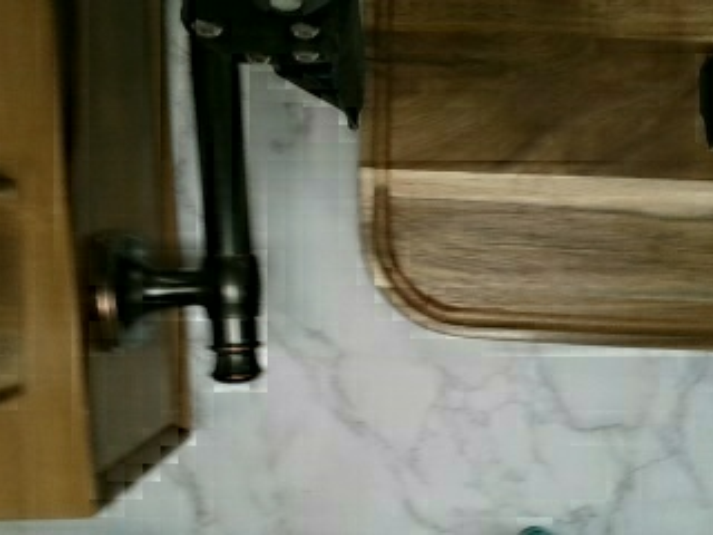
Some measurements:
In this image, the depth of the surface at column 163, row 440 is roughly 35.2 centimetres.
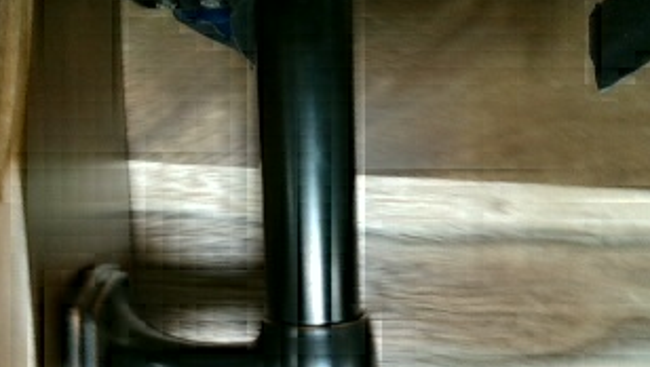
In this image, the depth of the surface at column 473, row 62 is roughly 20.9 centimetres.
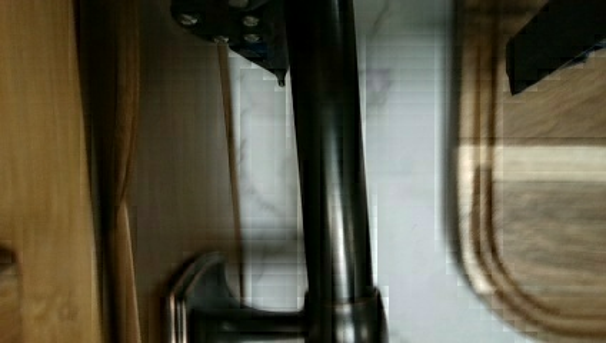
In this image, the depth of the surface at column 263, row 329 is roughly 14.1 centimetres.
